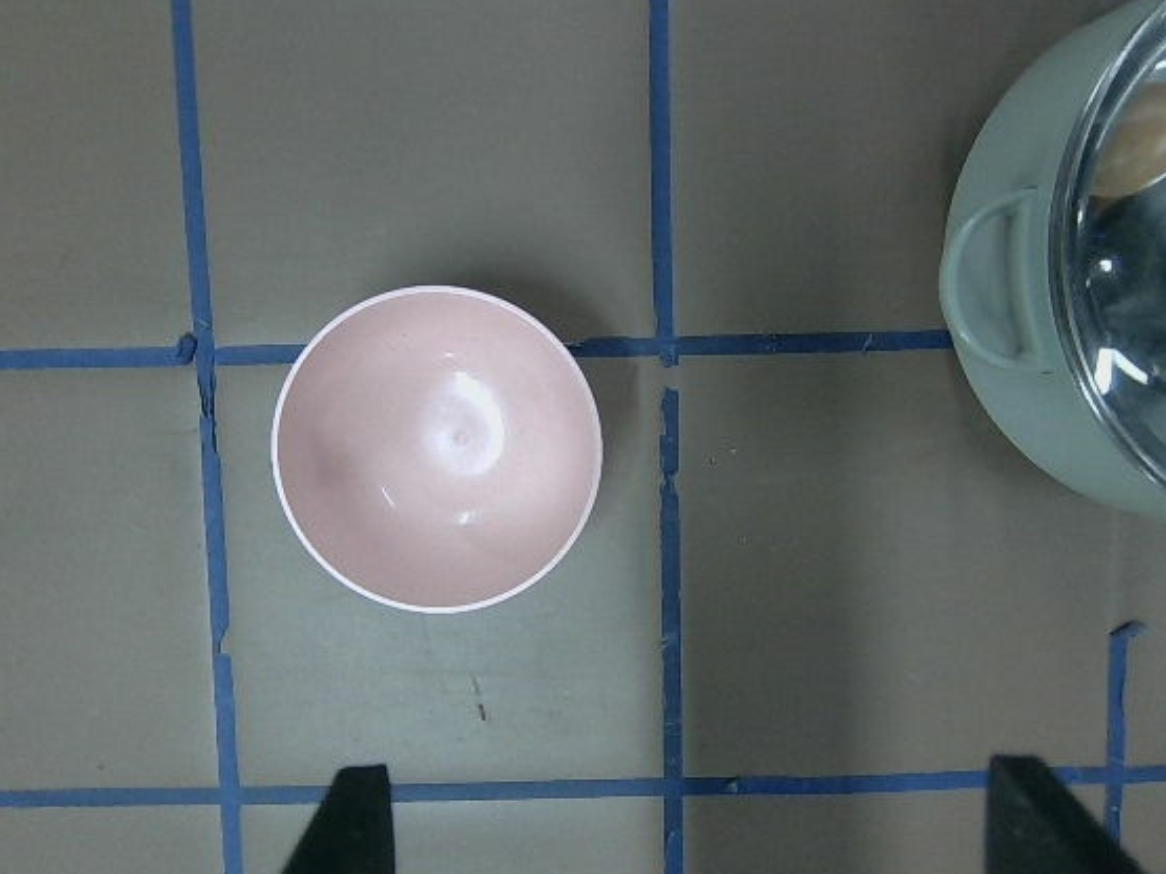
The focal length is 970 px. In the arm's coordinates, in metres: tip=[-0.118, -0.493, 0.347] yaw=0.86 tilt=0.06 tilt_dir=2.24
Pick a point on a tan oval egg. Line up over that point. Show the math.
Tan oval egg: pixel (1154, 131)
Where the gripper would land: (628, 514)
Gap right in the image ≈ 0.232 m
Gap up in the image ≈ 0.173 m
Image right, in the arm's axes = (cos(yaw), sin(yaw)) = (cos(0.86), sin(0.86)) = (0.652, 0.758)
Image up, in the arm's axes = (-sin(yaw), cos(yaw)) = (-0.758, 0.652)
Move = gap right · image right + gap up · image up = 0.232 · (0.652, 0.758) + 0.173 · (-0.758, 0.652) = (0.020, 0.289) m
New position = tip + move = (-0.118, -0.493) + (0.020, 0.289) = (-0.098, -0.204) m
Distance to move = √(0.020² + 0.289²) = 0.290 m
Already lined up (within 0.02 m)? 0.290 ≥ 0.02, so no
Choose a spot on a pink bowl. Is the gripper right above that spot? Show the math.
Pink bowl: pixel (435, 450)
Where the gripper would land: (628, 514)
Gap right in the image ≈ -0.099 m
Gap up in the image ≈ 0.036 m
Image right, in the arm's axes = (cos(yaw), sin(yaw)) = (cos(0.86), sin(0.86)) = (0.652, 0.758)
Image up, in the arm's axes = (-sin(yaw), cos(yaw)) = (-0.758, 0.652)
Move = gap right · image right + gap up · image up = -0.099 · (0.652, 0.758) + 0.036 · (-0.758, 0.652) = (-0.092, -0.052) m
New position = tip + move = (-0.118, -0.493) + (-0.092, -0.052) = (-0.210, -0.545) m
Distance to move = √((-0.092)² + (-0.052)²) = 0.106 m
Lined up (within 0.02 m)? 0.106 ≥ 0.02, so no
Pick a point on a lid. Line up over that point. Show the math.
Lid: pixel (1162, 202)
Where the gripper would land: (628, 514)
Gap right in the image ≈ 0.255 m
Gap up in the image ≈ 0.148 m
Image right, in the arm's axes = (cos(yaw), sin(yaw)) = (cos(0.86), sin(0.86)) = (0.652, 0.758)
Image up, in the arm's axes = (-sin(yaw), cos(yaw)) = (-0.758, 0.652)
Move = gap right · image right + gap up · image up = 0.255 · (0.652, 0.758) + 0.148 · (-0.758, 0.652) = (0.054, 0.290) m
New position = tip + move = (-0.118, -0.493) + (0.054, 0.290) = (-0.064, -0.203) m
Distance to move = √(0.054² + 0.290²) = 0.295 m
Already lined up (within 0.02 m)? 0.295 ≥ 0.02, so no
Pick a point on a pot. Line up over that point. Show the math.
Pot: pixel (1108, 261)
Where the gripper would land: (628, 514)
Gap right in the image ≈ 0.230 m
Gap up in the image ≈ 0.122 m
Image right, in the arm's axes = (cos(yaw), sin(yaw)) = (cos(0.86), sin(0.86)) = (0.652, 0.758)
Image up, in the arm's axes = (-sin(yaw), cos(yaw)) = (-0.758, 0.652)
Move = gap right · image right + gap up · image up = 0.230 · (0.652, 0.758) + 0.122 · (-0.758, 0.652) = (0.057, 0.254) m
New position = tip + move = (-0.118, -0.493) + (0.057, 0.254) = (-0.061, -0.239) m
Distance to move = √(0.057² + 0.254²) = 0.260 m
Already lined up (within 0.02 m)? 0.260 ≥ 0.02, so no
